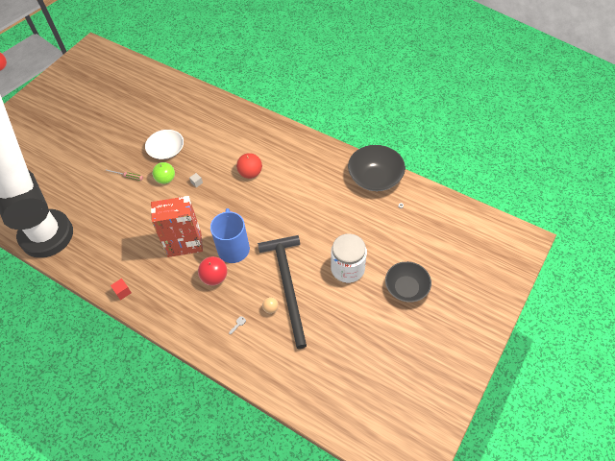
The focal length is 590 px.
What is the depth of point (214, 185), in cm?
169.4
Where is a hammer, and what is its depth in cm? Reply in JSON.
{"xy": [287, 282], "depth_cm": 148.6}
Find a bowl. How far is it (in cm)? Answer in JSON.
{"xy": [376, 167], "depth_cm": 170.5}
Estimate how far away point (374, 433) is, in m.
1.302
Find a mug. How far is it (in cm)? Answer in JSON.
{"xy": [229, 230], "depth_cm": 156.7}
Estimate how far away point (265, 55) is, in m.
3.060
